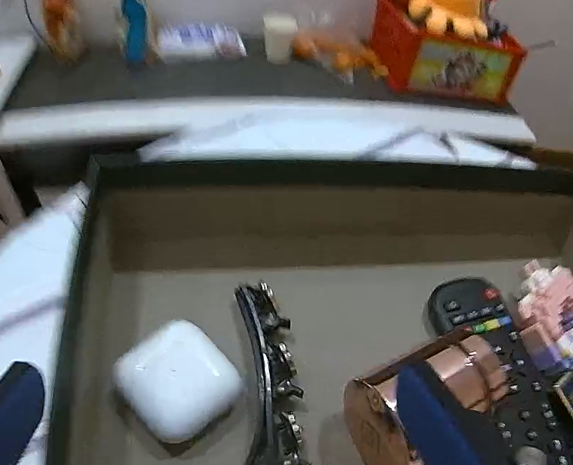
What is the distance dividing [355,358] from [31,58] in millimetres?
1040

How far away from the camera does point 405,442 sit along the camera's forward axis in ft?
0.427

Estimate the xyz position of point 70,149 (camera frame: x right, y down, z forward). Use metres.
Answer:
(-0.399, -0.159, 0.741)

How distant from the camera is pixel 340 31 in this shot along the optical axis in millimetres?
938

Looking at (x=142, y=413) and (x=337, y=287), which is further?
(x=337, y=287)

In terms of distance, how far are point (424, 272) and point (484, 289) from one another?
1.38 inches

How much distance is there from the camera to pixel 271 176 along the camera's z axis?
0.195 meters

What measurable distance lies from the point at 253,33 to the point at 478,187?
920mm

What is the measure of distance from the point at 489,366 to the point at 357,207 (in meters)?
0.098

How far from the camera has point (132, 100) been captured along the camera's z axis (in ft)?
2.595

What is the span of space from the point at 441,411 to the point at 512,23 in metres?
1.296

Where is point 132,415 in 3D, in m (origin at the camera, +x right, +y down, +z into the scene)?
(-0.061, 0.076, 0.162)

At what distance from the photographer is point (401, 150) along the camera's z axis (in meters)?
0.294

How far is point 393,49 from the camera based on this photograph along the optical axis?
905 millimetres

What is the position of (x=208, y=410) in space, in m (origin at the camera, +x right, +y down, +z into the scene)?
(-0.028, 0.067, 0.154)

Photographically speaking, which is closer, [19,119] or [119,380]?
[119,380]

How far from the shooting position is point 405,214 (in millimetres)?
220

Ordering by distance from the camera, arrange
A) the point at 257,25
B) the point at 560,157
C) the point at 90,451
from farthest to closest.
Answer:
the point at 560,157, the point at 257,25, the point at 90,451

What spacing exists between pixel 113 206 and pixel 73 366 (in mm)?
79

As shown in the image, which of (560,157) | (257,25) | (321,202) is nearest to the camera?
(321,202)

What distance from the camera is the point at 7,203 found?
80.0cm

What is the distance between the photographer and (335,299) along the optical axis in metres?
0.211

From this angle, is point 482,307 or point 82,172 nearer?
point 482,307
